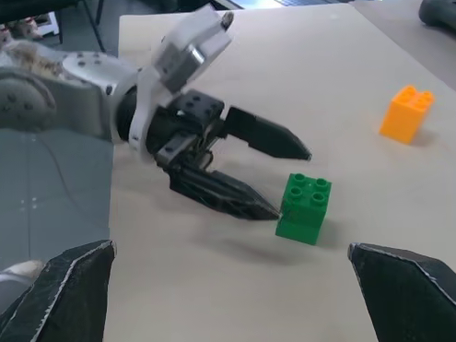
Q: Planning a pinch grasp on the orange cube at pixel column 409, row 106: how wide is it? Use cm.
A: 3.0 cm
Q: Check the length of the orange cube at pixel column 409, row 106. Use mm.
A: 49 mm
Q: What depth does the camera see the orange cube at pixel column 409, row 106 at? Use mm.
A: 328 mm
